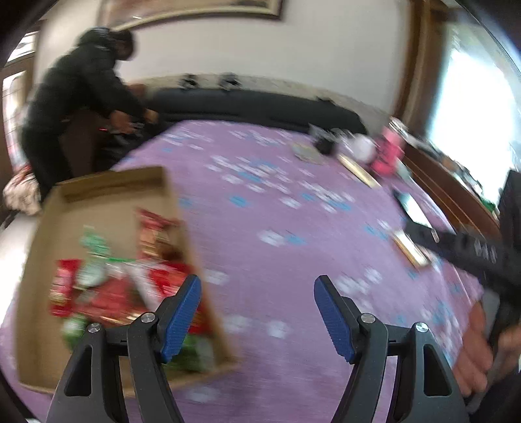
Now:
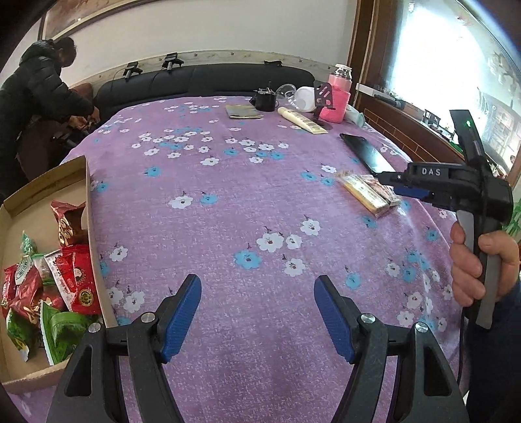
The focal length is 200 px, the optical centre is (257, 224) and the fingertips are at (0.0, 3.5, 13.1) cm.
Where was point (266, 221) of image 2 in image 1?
[343, 266]
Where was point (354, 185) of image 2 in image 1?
[403, 241]
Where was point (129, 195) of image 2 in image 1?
[216, 219]
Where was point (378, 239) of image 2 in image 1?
[418, 290]
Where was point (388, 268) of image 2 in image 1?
[423, 314]
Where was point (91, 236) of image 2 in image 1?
[192, 257]
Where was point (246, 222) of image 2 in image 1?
[328, 266]
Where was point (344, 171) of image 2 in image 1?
[396, 228]
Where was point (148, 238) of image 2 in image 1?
[245, 267]
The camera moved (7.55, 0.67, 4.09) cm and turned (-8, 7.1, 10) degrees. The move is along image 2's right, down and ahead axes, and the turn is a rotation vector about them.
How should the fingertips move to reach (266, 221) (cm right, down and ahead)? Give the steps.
Match in image 1: (343, 266)
Lens distortion: too large to triangulate
Estimated depth ≈ 21.4 cm
Right of the camera = (x − centre x) × depth / focal length = (266 − 257) × 21.4 / 200 = 1.0 cm
Down from the camera = (y − centre y) × depth / focal length = (221 − 224) × 21.4 / 200 = -0.3 cm
Offset = (right, down, depth) − fingertips = (1.0, -0.3, 21.4) − (0.0, 3.5, 13.1) = (1.0, -3.8, 8.3) cm
Between the fingers? no
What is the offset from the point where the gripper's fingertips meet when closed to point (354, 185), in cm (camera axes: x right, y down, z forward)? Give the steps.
Match in image 1: (403, 241)
Lens distortion: too large to triangulate
Estimated depth ≈ 26.8 cm
Right of the camera ≈ 14.4 cm
Down from the camera ≈ -5.8 cm
Offset = (right, down, depth) − fingertips = (14.4, -5.8, 26.8) − (0.0, 3.5, 13.1) = (14.4, -9.3, 13.7) cm
Between the fingers? no
